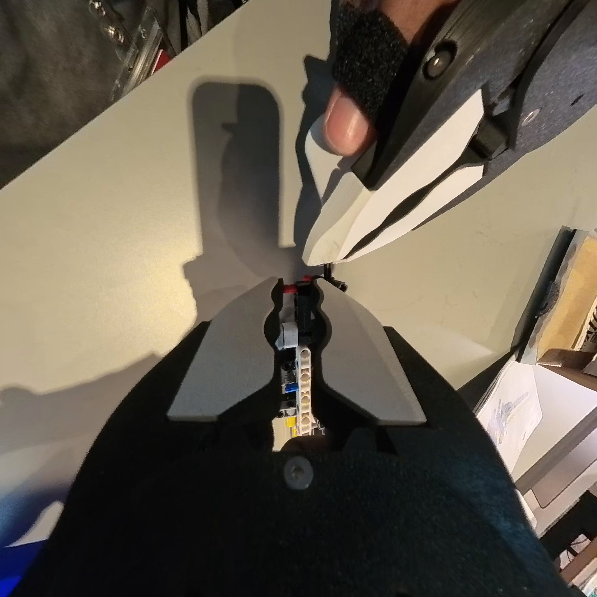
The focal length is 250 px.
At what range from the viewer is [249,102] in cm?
14.1

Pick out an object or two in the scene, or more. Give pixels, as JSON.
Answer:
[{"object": "white beam", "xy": [305, 387]}]

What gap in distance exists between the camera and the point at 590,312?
0.28 meters

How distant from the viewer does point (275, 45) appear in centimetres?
13.7

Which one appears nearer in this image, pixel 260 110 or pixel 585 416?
pixel 260 110

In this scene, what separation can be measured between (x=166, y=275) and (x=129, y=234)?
0.094 ft

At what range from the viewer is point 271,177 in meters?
0.15

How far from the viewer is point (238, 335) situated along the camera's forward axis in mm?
88

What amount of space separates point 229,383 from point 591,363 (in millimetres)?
410

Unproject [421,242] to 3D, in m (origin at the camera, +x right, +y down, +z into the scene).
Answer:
(0.098, -0.044, 0.199)

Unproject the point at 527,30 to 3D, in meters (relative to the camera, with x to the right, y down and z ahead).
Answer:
(0.059, -0.069, 0.064)

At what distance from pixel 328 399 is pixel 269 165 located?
0.14 m

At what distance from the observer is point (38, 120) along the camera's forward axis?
5.53 inches

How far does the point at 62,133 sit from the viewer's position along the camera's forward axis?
0.488 ft

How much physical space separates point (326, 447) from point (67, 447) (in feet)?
0.55

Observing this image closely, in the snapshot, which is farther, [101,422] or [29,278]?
[101,422]

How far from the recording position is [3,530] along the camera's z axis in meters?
0.17

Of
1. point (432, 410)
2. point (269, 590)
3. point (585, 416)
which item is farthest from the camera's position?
point (585, 416)
